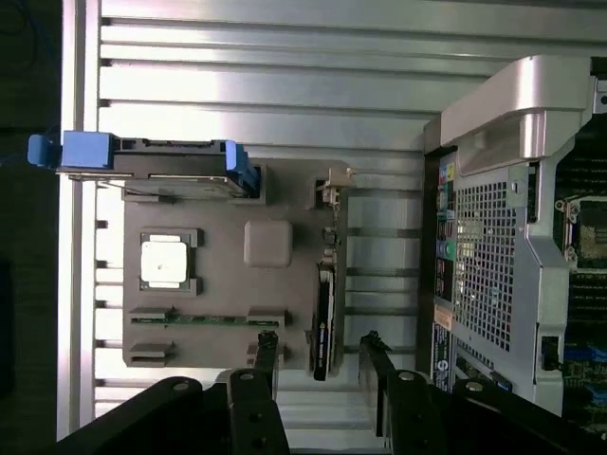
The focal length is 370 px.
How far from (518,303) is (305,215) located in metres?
0.201

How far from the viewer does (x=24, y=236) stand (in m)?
1.282

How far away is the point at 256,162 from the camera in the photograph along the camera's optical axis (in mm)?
346

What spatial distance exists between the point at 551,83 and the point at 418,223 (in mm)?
187

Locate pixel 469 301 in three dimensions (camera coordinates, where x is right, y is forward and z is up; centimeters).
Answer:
(13.2, 29.3, -5.5)

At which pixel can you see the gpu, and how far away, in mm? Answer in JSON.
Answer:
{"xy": [323, 313], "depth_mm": 293}

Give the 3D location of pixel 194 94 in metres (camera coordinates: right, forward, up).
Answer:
(-0.107, 0.368, 0.136)

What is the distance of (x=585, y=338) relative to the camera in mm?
362

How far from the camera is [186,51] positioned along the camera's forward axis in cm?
36.6

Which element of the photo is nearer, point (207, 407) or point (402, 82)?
point (207, 407)

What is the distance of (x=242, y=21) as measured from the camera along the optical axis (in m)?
0.367

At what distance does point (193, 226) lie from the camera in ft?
1.195

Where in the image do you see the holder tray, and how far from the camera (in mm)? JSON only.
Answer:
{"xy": [228, 284], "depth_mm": 368}

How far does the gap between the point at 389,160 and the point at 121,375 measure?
1.133 ft

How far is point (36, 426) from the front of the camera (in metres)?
1.300

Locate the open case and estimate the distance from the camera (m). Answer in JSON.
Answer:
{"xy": [513, 238], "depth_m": 0.234}

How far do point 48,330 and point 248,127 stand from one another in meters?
1.318

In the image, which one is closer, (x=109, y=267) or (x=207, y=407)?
(x=207, y=407)

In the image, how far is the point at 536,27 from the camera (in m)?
0.375
